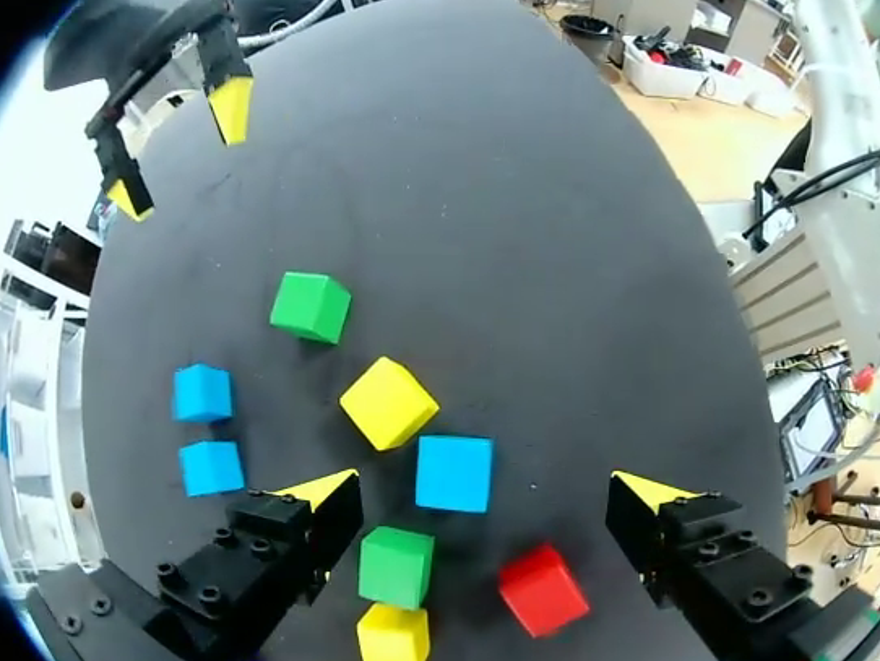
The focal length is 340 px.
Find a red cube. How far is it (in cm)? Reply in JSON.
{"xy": [541, 591], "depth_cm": 11.9}
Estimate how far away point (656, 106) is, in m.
1.154
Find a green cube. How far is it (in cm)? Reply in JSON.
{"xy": [393, 556], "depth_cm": 12.7}
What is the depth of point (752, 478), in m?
0.148
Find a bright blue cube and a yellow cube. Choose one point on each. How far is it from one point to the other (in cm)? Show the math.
Bright blue cube: at (455, 465), depth ≈ 13.5 cm
Yellow cube: at (387, 401), depth ≈ 14.2 cm
Offset across the image ≈ 3.9 cm
Depth offset = 14.2 - 13.5 = 0.7 cm
Total distance = √(offset across the image² + depth offset²) = √(3.9² + 0.7²) = 4.0 cm
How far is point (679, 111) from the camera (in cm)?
114.7
